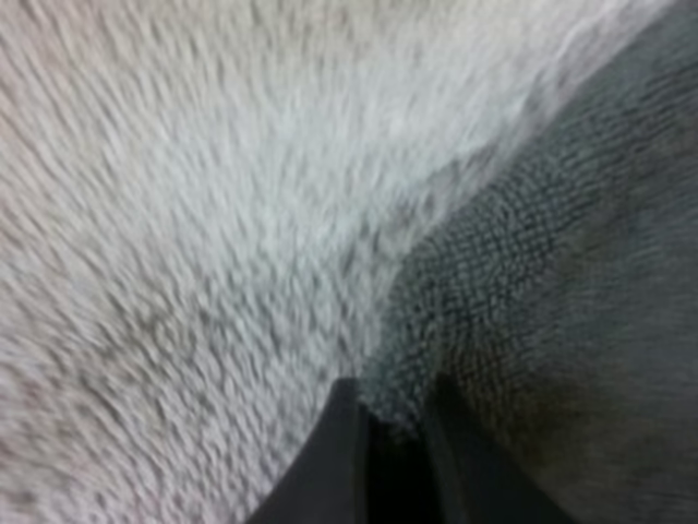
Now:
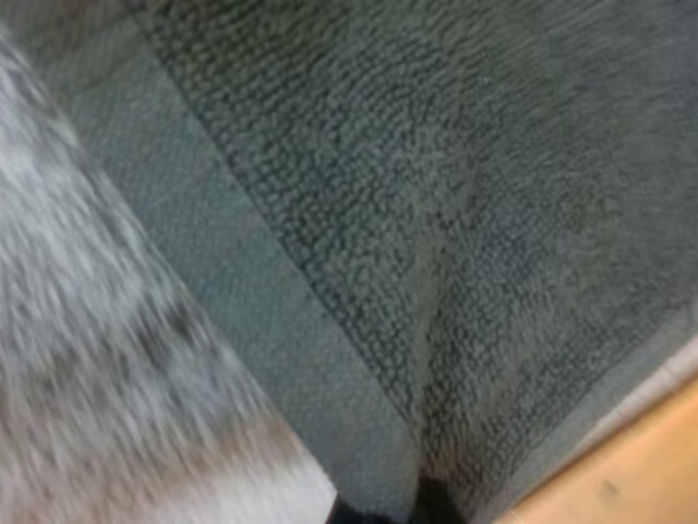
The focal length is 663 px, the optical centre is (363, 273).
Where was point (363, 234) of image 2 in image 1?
out of view
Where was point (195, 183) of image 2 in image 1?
out of view
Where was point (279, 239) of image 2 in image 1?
out of view
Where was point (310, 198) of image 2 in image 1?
out of view
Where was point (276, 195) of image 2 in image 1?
out of view
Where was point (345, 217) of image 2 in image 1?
out of view
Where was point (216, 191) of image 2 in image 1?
out of view
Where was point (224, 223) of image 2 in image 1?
out of view
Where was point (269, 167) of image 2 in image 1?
out of view
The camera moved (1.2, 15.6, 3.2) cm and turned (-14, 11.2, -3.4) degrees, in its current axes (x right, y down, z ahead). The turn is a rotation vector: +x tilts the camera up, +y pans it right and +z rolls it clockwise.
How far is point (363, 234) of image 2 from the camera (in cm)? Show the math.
In image 1: out of view, so can't triangulate
Depth by eye ≈ 11.1 cm
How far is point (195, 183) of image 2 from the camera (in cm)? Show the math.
In image 1: out of view, so can't triangulate
Depth by eye ≈ 10.3 cm
